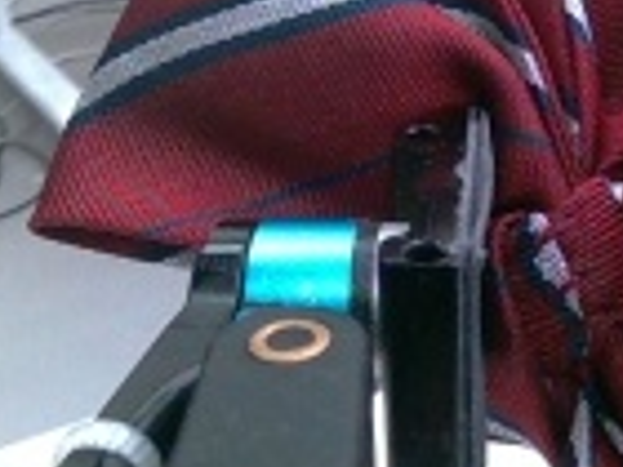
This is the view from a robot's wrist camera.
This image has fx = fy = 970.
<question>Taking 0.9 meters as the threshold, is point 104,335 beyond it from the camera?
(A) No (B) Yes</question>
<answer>B</answer>
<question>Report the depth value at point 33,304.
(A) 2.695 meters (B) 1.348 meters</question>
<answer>B</answer>
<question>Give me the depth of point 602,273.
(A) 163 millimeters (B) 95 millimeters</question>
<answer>B</answer>
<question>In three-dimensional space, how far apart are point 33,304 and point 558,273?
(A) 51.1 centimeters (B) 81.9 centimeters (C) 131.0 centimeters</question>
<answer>C</answer>
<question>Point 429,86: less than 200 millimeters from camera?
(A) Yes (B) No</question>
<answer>A</answer>
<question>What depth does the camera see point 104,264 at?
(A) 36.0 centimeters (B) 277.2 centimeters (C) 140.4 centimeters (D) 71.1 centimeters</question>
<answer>C</answer>
